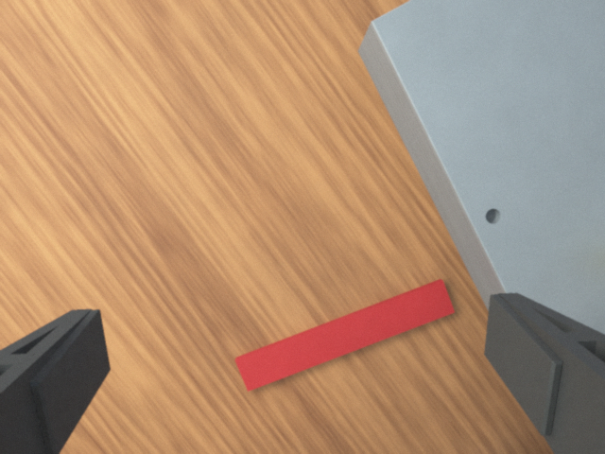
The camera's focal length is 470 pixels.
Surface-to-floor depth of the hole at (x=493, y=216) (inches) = 0.2
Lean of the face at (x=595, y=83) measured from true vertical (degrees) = 90
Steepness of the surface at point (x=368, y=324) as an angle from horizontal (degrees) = 0
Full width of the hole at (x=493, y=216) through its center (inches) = 0.2
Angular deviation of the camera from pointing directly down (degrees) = 5
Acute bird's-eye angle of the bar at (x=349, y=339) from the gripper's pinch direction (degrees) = 19
